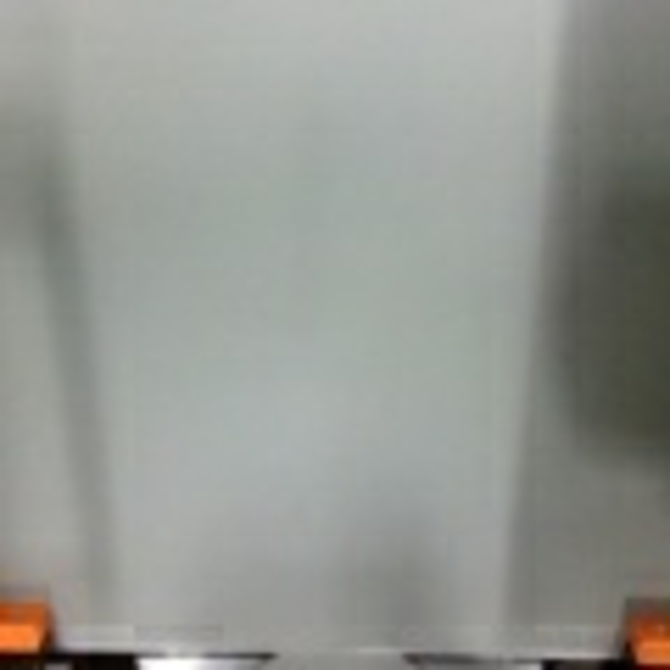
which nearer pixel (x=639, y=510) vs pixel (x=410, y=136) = pixel (x=410, y=136)
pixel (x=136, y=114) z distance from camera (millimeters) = 304
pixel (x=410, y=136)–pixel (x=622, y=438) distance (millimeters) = 153
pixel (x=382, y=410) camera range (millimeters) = 347
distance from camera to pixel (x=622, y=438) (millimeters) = 354
